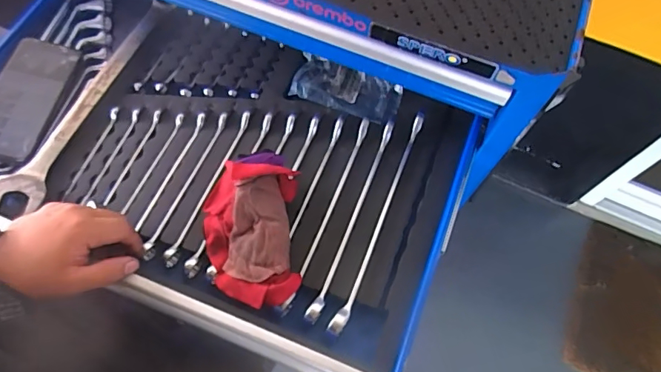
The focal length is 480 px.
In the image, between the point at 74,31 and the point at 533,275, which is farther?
the point at 533,275

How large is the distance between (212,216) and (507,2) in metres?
0.376

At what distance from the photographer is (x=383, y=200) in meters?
0.558

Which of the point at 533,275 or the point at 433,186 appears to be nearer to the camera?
the point at 433,186

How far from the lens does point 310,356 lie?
1.484ft

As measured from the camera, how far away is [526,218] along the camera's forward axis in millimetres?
1395

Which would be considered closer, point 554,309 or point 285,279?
point 285,279

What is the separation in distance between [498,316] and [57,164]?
123.1 cm

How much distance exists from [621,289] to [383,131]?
106.7cm

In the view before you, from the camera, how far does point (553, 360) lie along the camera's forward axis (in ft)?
4.320

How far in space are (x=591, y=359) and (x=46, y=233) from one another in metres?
1.325

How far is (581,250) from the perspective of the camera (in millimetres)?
1365

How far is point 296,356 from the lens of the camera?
0.453m

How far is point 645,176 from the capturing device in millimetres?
1197

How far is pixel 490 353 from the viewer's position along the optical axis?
1.388m

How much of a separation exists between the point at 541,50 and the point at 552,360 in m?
1.136

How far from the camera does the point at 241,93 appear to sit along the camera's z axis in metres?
0.613

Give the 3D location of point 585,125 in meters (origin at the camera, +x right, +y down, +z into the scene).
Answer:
(0.592, -0.140, 1.114)

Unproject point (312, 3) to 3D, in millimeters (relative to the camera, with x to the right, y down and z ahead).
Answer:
(-18, -185, 485)

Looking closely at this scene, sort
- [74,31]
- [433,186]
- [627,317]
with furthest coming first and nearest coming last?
[627,317] > [74,31] > [433,186]

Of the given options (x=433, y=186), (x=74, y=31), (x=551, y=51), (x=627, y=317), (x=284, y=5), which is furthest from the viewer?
(x=627, y=317)

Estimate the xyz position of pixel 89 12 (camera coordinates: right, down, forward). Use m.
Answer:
(-0.329, -0.237, 0.655)

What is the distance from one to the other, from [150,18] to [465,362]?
4.051ft
